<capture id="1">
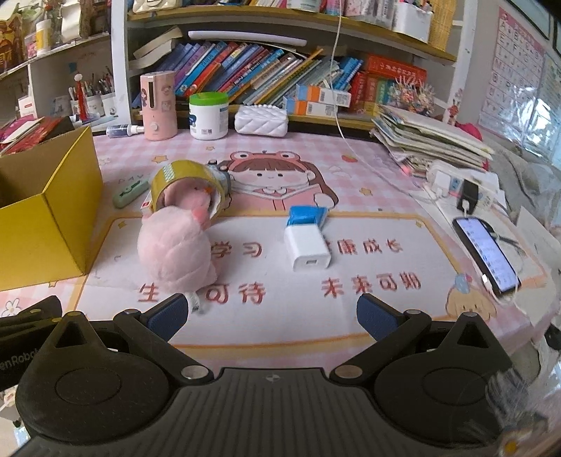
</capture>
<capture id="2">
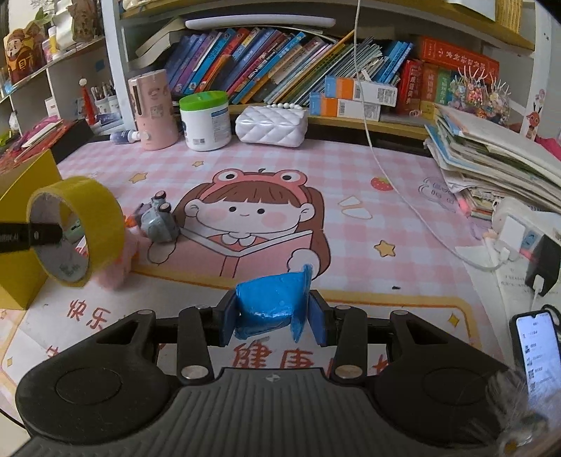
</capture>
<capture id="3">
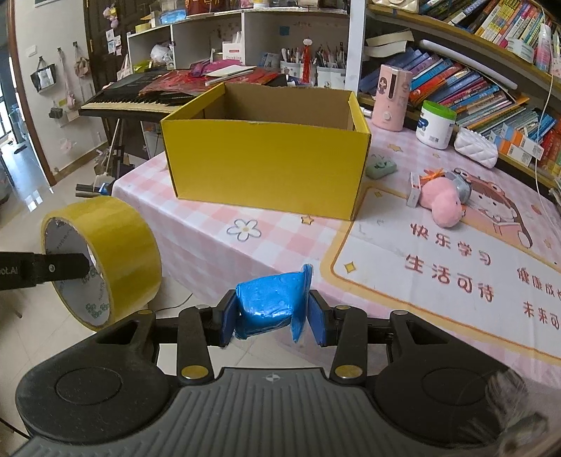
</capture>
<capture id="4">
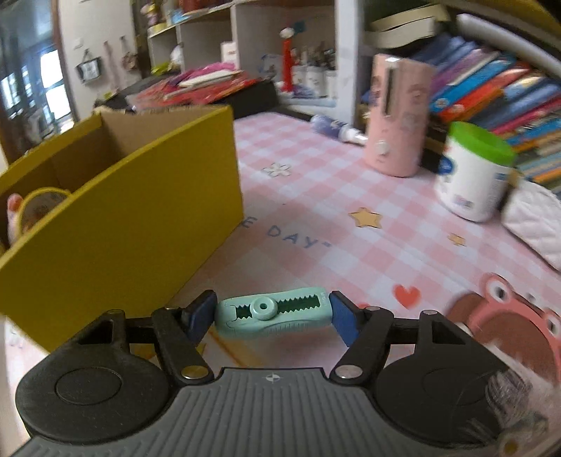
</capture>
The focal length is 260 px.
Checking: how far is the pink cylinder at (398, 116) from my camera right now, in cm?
Around 27.6 centimeters.
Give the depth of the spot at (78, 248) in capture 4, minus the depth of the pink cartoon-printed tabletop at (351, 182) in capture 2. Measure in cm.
-25.9 centimeters.
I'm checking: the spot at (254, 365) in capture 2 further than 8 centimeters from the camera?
Yes.
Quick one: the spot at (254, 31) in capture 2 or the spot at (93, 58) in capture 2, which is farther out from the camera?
The spot at (93, 58) in capture 2.
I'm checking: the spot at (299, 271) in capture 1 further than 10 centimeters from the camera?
Yes.
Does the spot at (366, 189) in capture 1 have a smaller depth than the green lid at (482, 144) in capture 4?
No.
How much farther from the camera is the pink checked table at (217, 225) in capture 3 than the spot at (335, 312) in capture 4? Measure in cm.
18.9 centimeters.
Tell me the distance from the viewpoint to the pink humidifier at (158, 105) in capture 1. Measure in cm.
Around 50.3 centimeters.
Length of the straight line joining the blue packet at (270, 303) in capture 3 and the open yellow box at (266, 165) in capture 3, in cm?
Around 19.8 centimeters.
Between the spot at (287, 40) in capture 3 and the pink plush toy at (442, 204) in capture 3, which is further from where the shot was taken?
The spot at (287, 40) in capture 3.
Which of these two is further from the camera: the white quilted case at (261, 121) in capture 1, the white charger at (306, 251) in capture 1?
The white quilted case.
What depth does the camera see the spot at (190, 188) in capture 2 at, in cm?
Around 37.6 centimeters.
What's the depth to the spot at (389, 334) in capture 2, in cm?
Around 8.1 centimeters.
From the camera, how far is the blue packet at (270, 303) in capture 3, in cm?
Around 12.5 centimeters.
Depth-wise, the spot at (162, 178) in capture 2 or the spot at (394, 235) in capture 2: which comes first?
The spot at (394, 235) in capture 2.
